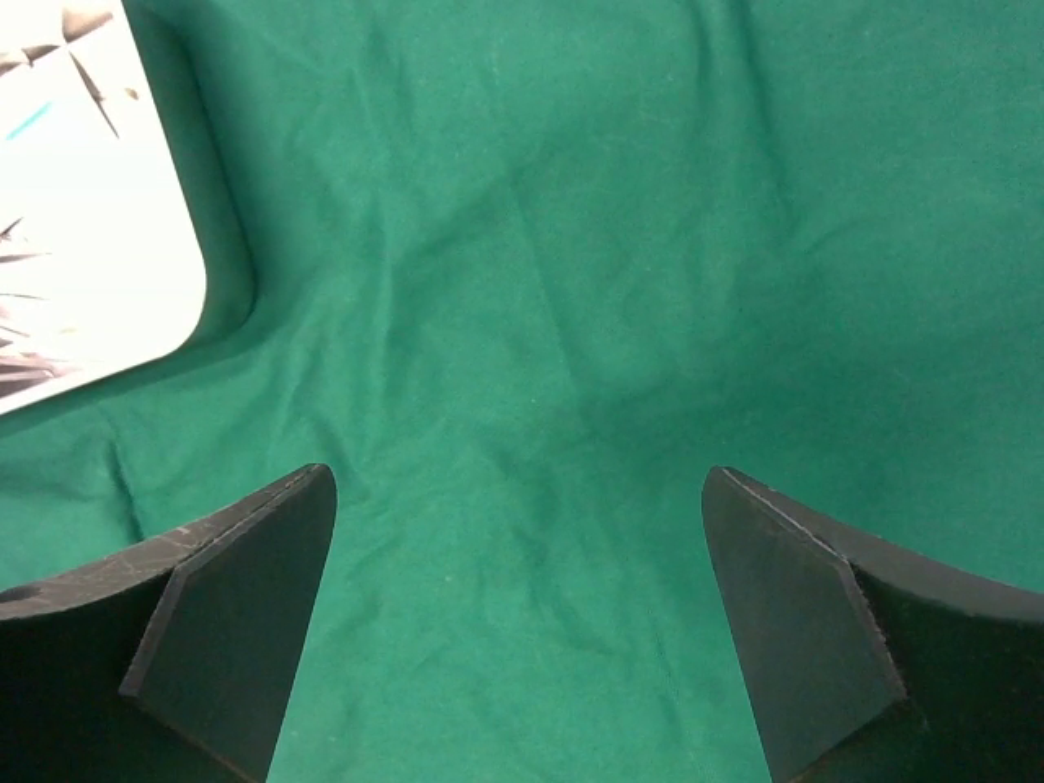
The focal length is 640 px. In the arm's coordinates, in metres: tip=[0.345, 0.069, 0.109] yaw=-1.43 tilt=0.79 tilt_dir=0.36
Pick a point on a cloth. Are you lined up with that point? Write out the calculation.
Cloth: pixel (592, 252)
Spot straight below the gripper: (568, 408)
Gap right in the picture ~ 0.009 m
Gap up in the picture ~ 0.060 m
Picture right, in the arm's axes = (cos(yaw), sin(yaw)) = (cos(-1.43), sin(-1.43)) = (0.140, -0.990)
Picture up, in the arm's axes = (-sin(yaw), cos(yaw)) = (0.990, 0.140)
Move = gap right * picture right + gap up * picture up = 0.009 * (0.140, -0.990) + 0.060 * (0.990, 0.140) = (0.061, -0.001) m
New position = tip + move = (0.345, 0.069) + (0.061, -0.001) = (0.406, 0.068) m
Distance to move = sqrt(0.061**2 + (-0.001)**2) = 0.061 m
Lined up (within 0.02 m)? 0.061 >= 0.02, so no
